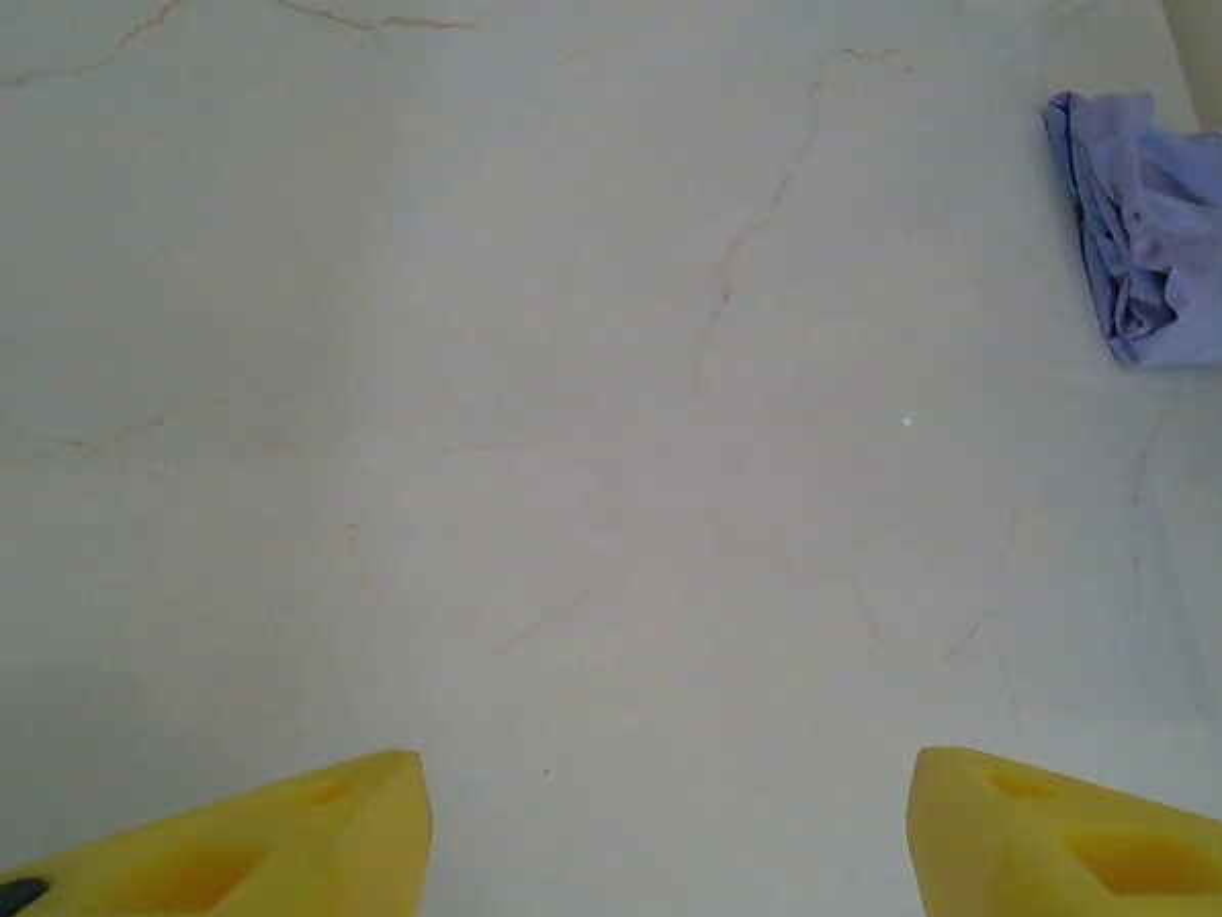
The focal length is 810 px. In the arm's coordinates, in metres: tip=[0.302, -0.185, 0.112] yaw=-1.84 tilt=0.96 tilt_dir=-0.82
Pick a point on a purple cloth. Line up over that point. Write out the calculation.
Purple cloth: pixel (1190, 291)
Spot straight below the gripper: (392, 779)
Offset right in the picture ≈ 0.354 m
Offset up in the picture ≈ 0.221 m
Picture right, in the arm's axes = (cos(yaw), sin(yaw)) = (cos(-1.84), sin(-1.84)) = (-0.266, -0.964)
Picture up, in the arm's axes = (-sin(yaw), cos(yaw)) = (0.964, -0.266)
Move = offset right × picture right + offset up × picture up = 0.354 × (-0.266, -0.964) + 0.221 × (0.964, -0.266) = (0.119, -0.400) m
New position = tip + move = (0.302, -0.185) + (0.119, -0.400) = (0.421, -0.585) m
Distance to move = √(0.119² + (-0.400)²) = 0.417 m
Lined up before the move (within 0.02 m)? 0.417 ≥ 0.02, so no
